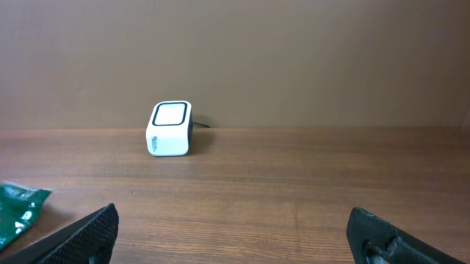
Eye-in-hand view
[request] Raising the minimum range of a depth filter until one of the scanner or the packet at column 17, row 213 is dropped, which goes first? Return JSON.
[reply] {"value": "the packet"}
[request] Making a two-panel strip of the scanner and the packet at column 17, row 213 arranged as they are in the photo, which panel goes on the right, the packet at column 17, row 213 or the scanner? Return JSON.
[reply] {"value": "the scanner"}
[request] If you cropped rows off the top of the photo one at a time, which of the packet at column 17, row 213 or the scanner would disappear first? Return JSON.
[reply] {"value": "the scanner"}
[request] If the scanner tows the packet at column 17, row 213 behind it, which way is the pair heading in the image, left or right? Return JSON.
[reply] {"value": "right"}
